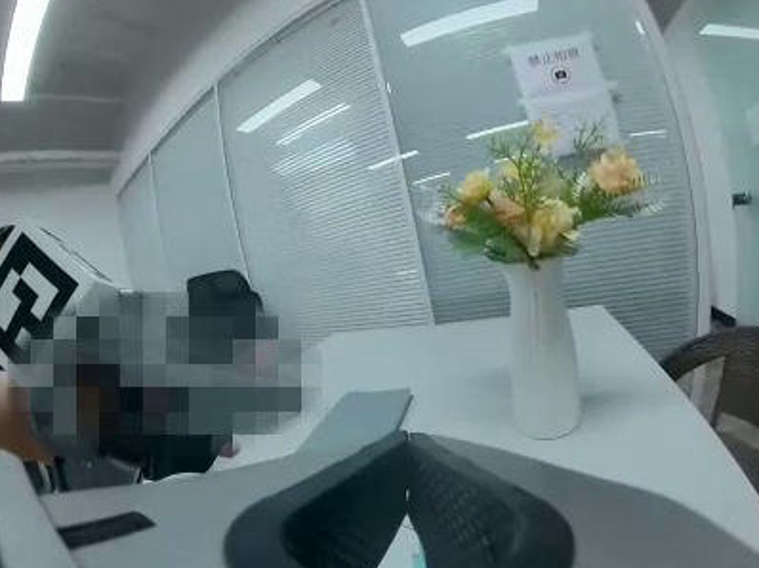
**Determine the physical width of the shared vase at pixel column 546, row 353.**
About 7.6 cm.

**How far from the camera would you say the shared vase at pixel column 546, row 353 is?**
About 31.3 cm.

